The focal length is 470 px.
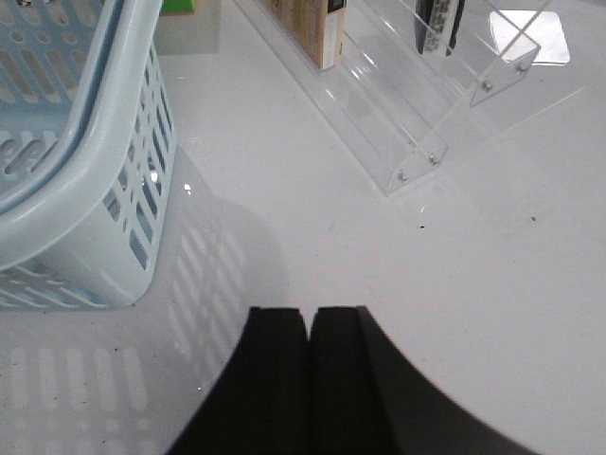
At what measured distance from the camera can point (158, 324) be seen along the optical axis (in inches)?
13.24

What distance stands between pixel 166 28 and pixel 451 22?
289 millimetres

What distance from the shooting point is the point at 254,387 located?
0.276ft

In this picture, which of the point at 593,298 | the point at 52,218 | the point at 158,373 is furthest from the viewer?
the point at 593,298

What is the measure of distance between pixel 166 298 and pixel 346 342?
0.269 meters

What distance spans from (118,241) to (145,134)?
0.251 feet

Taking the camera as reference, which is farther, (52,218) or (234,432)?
(52,218)

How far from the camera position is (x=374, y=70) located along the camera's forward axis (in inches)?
17.60

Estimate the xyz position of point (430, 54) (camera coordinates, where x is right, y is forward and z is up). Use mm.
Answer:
(96, 347, 120)

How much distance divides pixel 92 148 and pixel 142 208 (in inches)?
5.20

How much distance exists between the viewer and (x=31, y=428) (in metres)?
0.306

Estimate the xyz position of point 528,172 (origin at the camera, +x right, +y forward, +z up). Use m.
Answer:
(0.191, 0.392, 0.037)

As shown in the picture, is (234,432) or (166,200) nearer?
(234,432)

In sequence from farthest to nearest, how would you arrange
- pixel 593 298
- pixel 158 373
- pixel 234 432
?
pixel 593 298 > pixel 158 373 > pixel 234 432

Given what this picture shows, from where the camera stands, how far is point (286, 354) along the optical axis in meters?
0.095

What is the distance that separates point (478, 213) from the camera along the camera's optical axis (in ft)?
1.229

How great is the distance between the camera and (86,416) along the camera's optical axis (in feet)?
1.014

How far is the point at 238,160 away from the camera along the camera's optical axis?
401 mm

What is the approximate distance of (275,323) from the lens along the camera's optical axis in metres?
0.107

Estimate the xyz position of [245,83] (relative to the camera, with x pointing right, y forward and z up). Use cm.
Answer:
(-5.1, 44.1, 12.5)

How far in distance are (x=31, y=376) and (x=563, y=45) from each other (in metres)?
0.538

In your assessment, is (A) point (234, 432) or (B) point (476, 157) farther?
(B) point (476, 157)

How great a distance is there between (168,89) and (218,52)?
0.210 feet
